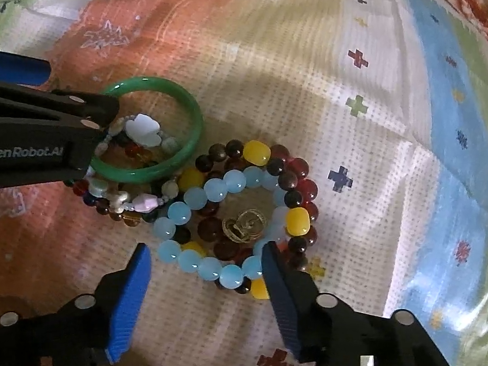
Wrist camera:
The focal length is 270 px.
1. Can I get the width of the small gold charm at (247,225)?
around 1.6 centimeters
2. camera to the white stone at (142,128) distance pls
around 14.6 centimeters
